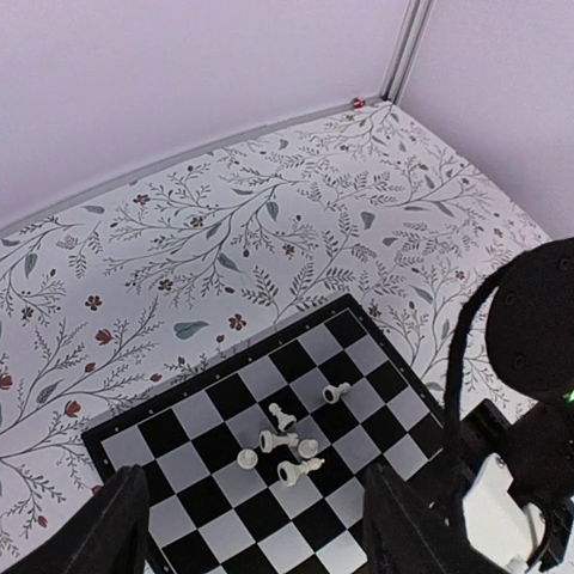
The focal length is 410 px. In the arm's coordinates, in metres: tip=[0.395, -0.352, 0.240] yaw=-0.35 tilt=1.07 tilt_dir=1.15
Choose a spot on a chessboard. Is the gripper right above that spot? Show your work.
Chessboard: at (223, 517)
Spot straight below the gripper: (220, 519)
Gap right in the picture ≈ 0.002 m
Gap up in the picture ≈ 0.002 m
Picture right, in the arm's axes = (cos(yaw), sin(yaw)) = (cos(-0.35), sin(-0.35)) = (0.939, -0.343)
Picture up, in the arm's axes = (-sin(yaw), cos(yaw)) = (0.343, 0.939)
Move = gap right · picture right + gap up · picture up = 0.002 · (0.939, -0.343) + 0.002 · (0.343, 0.939) = (0.003, 0.001) m
Target = tip + move = (0.395, -0.352) + (0.003, 0.001) = (0.398, -0.351) m
Distance to move = √(0.003² + 0.001²) = 0.003 m
Lined up (within 0.02 m)? 0.003 < 0.02, so yes
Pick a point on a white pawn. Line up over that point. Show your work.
White pawn: at (288, 471)
Spot straight below the gripper: (220, 519)
Gap right in the picture ≈ 0.049 m
Gap up in the picture ≈ 0.036 m
Picture right, in the arm's axes = (cos(yaw), sin(yaw)) = (cos(-0.35), sin(-0.35)) = (0.939, -0.343)
Picture up, in the arm's axes = (-sin(yaw), cos(yaw)) = (0.343, 0.939)
Move = gap right · picture right + gap up · picture up = 0.049 · (0.939, -0.343) + 0.036 · (0.343, 0.939) = (0.058, 0.017) m
Target = tip + move = (0.395, -0.352) + (0.058, 0.017) = (0.453, -0.335) m
Distance to move = √(0.058² + 0.017²) = 0.060 m
Lined up before the move (within 0.02 m)? 0.060 ≥ 0.02, so no
